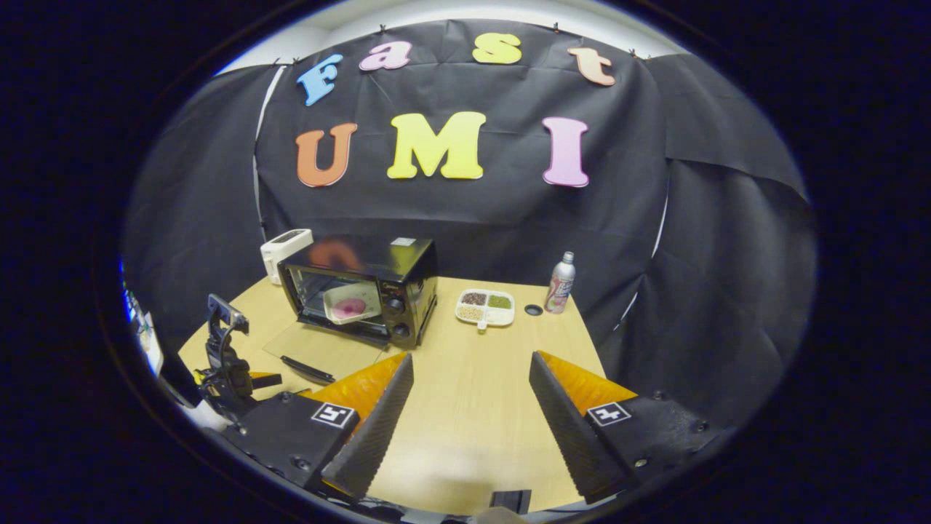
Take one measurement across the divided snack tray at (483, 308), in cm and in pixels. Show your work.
True span ≈ 15.7 cm
Edge pixels: (456, 307), (513, 312)
Span in pixels = √((513 - 456)² + (312 - 307)²) = 57 px
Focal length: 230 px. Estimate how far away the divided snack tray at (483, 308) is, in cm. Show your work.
Depth = focal length × true span / span in pixels = 230 × 15.7 / 57 = 63.4 cm
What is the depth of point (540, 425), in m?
0.295
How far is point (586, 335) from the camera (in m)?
0.531
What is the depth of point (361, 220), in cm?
80.7
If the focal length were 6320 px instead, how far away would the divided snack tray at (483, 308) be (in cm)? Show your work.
Depth = focal length × true span / span in pixels = 6320 × 15.7 / 57 = 1740.8 cm
